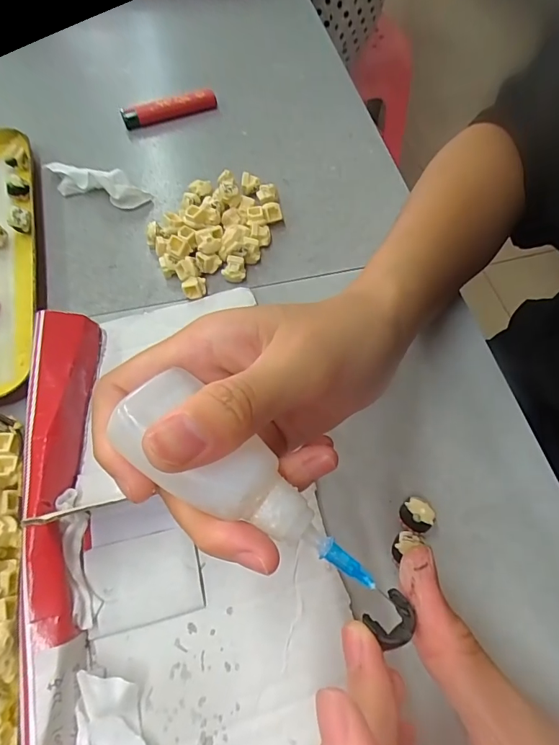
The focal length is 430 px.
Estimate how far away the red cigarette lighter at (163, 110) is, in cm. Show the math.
Edge pixels: (123, 120), (216, 97)
True span ≈ 8.1 cm
Apparent span = sqrt((216 - 123)^2 + (120 - 97)^2) = 96 px
Depth = focal length * true span / apparent span = 430 * 8.1 / 96 = 36.3 cm
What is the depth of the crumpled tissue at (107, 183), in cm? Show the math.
Edge pixels: (50, 171), (151, 194)
True span ≈ 7.5 cm
Apparent span = sqrt((151 - 50)^2 + (194 - 171)^2) = 104 px
Depth = focal length * true span / apparent span = 430 * 7.5 / 104 = 31.0 cm
